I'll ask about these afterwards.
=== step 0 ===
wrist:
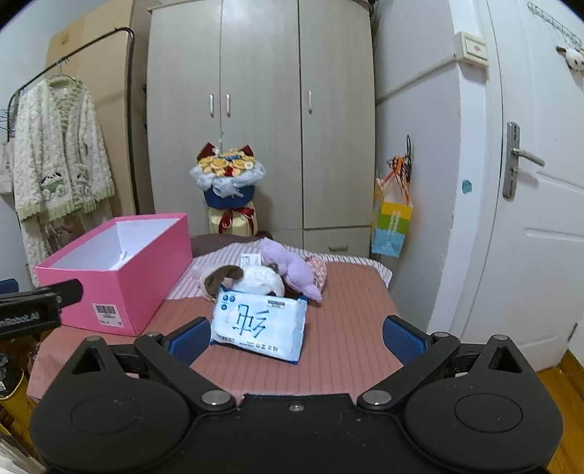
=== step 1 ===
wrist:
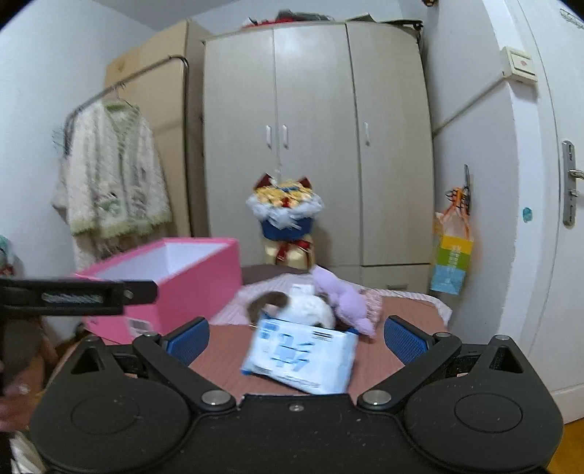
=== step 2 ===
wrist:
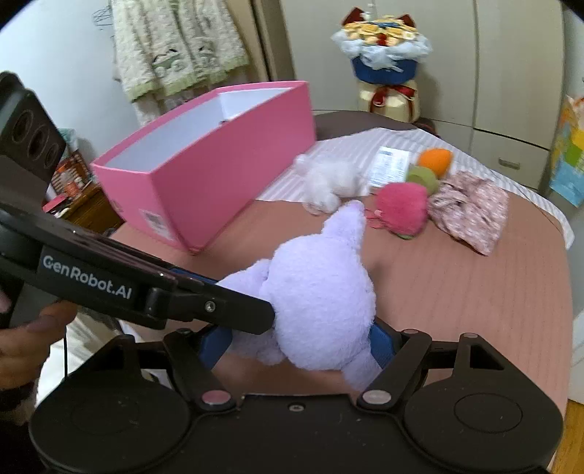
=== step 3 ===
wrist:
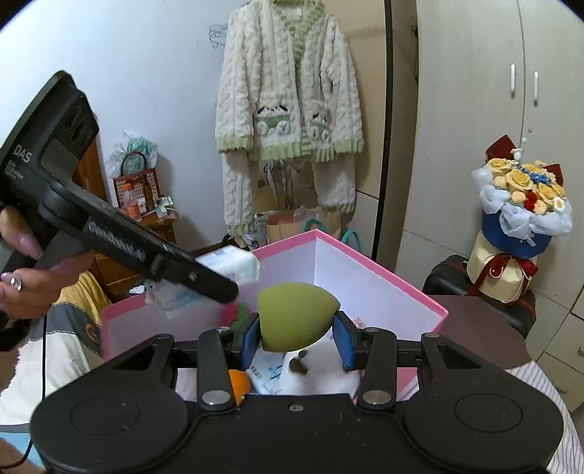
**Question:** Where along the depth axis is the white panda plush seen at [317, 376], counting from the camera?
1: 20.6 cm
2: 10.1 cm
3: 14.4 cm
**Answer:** 1

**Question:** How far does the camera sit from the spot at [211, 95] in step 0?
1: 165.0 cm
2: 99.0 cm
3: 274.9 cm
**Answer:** 2

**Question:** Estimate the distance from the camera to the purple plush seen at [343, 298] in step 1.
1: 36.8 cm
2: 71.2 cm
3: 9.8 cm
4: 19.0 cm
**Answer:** 1

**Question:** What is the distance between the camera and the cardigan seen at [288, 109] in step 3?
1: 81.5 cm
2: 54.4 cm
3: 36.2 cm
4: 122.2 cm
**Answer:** 1

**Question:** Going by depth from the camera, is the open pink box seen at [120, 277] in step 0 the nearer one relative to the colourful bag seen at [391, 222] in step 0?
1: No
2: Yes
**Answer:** 2

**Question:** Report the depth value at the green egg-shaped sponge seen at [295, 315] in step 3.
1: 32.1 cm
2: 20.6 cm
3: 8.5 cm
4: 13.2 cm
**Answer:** 4

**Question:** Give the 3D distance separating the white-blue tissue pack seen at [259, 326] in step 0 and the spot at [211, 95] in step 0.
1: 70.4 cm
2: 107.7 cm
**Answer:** 2

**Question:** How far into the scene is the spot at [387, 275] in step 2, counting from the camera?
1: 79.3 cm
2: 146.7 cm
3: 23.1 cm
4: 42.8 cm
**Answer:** 3

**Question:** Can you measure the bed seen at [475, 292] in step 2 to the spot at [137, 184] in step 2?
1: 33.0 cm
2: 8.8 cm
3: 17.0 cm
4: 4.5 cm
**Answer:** 1

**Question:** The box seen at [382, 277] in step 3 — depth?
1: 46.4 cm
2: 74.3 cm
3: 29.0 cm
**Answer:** 3

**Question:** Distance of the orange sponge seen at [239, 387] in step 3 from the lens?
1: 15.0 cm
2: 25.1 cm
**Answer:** 2

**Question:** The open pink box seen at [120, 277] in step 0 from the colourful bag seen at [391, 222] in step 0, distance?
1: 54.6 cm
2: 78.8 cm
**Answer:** 2

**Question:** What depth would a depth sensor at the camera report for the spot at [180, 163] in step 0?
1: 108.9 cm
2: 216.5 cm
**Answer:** 1

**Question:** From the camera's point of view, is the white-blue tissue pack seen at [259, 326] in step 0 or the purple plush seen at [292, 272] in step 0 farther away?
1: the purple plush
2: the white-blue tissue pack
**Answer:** 1

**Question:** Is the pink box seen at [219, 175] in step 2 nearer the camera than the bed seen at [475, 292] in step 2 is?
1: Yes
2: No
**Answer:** 2

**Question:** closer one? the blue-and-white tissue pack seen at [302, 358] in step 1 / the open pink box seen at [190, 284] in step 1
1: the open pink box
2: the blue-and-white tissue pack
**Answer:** 2

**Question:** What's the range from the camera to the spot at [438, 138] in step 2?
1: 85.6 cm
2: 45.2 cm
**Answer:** 2

